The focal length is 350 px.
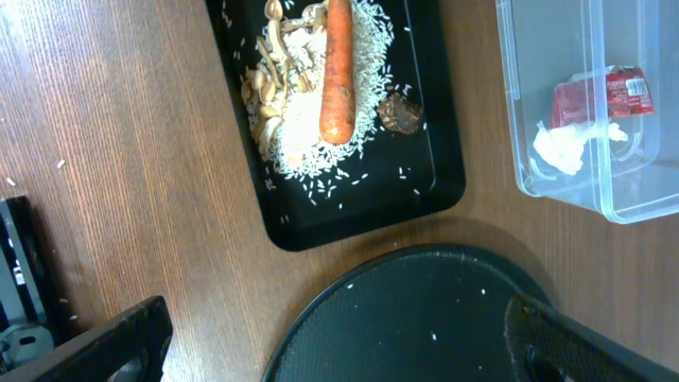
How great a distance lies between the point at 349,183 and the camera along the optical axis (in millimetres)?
332

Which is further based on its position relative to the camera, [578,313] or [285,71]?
[578,313]

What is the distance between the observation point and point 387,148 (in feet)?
1.101

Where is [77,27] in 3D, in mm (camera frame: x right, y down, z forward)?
(-204, -128, 265)

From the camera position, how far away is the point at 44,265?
279mm

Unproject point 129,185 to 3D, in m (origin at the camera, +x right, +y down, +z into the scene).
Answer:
(-0.178, -0.006, 0.290)

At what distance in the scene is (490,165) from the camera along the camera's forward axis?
36.8 centimetres

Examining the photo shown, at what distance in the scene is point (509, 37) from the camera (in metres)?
0.343

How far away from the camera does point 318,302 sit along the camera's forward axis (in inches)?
13.37

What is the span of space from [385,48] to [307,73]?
0.082 meters

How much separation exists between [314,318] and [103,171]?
231mm

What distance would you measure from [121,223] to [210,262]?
0.081 meters

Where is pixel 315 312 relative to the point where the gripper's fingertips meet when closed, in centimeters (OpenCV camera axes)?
(-2.4, 8.6, 24.7)

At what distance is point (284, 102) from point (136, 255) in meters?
0.186

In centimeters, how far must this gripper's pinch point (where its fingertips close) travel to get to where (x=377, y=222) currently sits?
24.2

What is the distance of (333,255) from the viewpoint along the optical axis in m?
0.342

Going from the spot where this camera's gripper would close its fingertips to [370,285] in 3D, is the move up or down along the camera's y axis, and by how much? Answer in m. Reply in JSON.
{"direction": "down", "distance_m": 0.062}

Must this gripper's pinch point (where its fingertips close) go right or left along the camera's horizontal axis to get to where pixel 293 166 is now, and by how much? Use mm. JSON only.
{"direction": "left", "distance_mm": 42}

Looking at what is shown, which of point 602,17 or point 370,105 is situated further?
point 370,105

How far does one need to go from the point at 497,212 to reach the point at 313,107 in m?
0.232

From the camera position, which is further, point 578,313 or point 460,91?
point 578,313

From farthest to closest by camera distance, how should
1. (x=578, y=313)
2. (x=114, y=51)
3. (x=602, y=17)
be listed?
(x=578, y=313) → (x=114, y=51) → (x=602, y=17)

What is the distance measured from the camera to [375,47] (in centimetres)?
31.6

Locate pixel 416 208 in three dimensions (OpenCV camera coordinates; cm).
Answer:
(7.5, 1.6, 34.3)

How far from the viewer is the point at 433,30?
0.315m

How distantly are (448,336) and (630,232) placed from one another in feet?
0.893

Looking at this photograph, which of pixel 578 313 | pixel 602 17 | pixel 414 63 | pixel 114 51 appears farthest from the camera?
pixel 578 313
